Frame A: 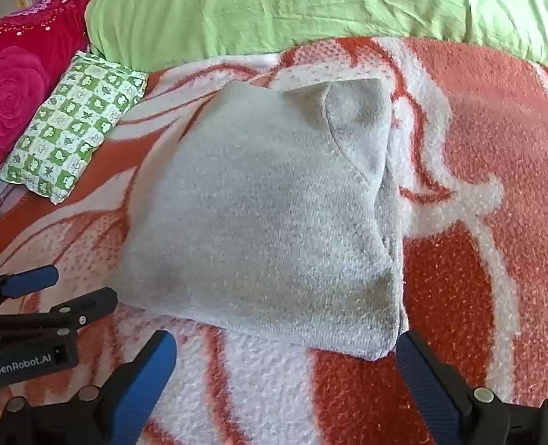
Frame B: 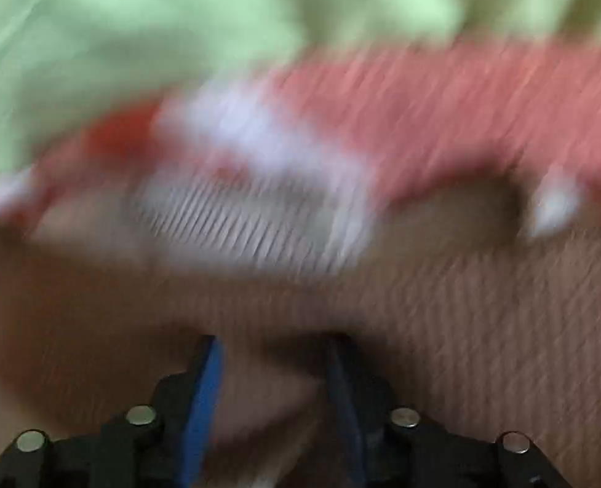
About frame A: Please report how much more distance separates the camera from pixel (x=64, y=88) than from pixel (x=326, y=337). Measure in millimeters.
Approximately 330 mm.

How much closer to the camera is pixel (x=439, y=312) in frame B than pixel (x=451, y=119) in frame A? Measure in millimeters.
186 mm.

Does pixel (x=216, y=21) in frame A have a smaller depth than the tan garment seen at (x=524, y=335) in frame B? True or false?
False.

